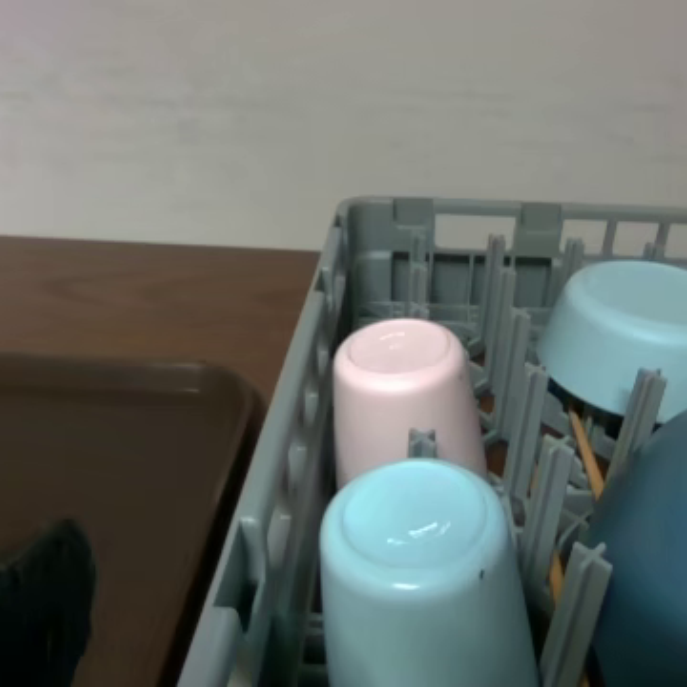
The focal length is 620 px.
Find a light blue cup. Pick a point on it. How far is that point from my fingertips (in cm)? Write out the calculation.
Where the fingertips would meet: at (382, 568), depth ≈ 9.5 cm
Light blue cup: at (424, 619), depth ≈ 16.5 cm
Forward = object depth − fingertip depth = 16.5 − 9.5 = 7.0 cm
Right of the fingertips ≈ 1.1 cm
Down from the fingertips ≈ 3.9 cm
Distance = √(forward² + right² + down²) = √(7.0² + 1.1² + 3.9²) = 8.1 cm
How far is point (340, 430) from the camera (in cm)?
26.9
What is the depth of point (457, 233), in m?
0.475
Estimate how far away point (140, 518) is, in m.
0.318
